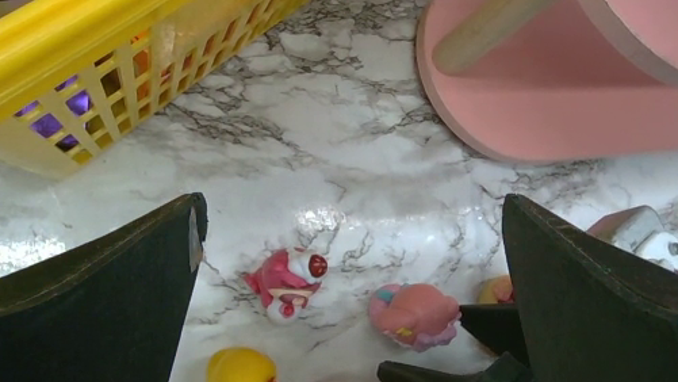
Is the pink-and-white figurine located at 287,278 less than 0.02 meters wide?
No
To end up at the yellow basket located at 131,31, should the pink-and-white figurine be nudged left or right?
Left
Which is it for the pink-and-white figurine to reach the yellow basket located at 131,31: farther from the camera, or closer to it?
Closer
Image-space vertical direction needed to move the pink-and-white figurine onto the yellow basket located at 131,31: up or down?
Up
